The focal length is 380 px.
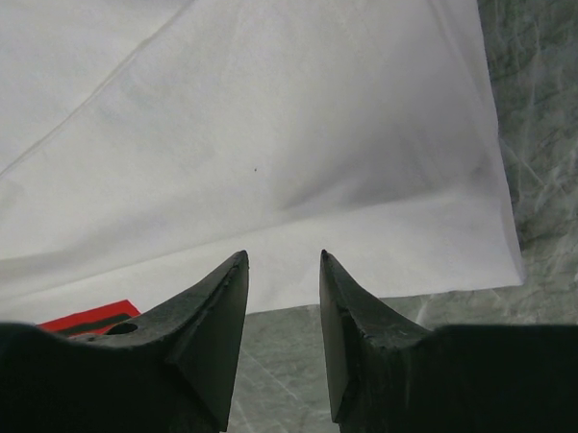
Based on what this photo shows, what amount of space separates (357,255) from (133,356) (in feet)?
0.502

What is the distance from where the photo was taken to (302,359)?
0.263 metres

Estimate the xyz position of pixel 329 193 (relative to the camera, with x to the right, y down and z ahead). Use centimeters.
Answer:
(1.9, -1.1, 17.3)

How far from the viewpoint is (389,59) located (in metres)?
0.133

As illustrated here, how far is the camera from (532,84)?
127mm

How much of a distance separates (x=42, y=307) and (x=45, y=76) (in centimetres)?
20.1

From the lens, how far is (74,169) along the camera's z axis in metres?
0.201

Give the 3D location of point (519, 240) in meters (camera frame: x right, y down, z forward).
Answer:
(0.103, 0.011, 0.166)

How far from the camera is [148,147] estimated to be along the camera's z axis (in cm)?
18.1

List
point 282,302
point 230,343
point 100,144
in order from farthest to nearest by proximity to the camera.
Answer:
point 282,302
point 100,144
point 230,343

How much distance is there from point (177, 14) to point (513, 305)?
20.4cm

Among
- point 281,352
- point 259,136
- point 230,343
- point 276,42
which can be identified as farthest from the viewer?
point 281,352

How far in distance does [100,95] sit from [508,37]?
164 millimetres

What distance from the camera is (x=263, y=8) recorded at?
133 mm

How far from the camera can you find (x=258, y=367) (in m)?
0.283

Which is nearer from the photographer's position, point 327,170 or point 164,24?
point 164,24

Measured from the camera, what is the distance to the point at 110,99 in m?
0.170

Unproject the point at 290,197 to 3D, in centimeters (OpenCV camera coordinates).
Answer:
(0.1, -0.9, 18.0)

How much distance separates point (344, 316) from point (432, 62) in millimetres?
97

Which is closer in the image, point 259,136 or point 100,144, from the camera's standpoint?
point 259,136

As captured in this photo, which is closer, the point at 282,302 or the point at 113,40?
the point at 113,40

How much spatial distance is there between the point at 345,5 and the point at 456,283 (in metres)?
0.139

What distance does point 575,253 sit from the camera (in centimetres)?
16.3
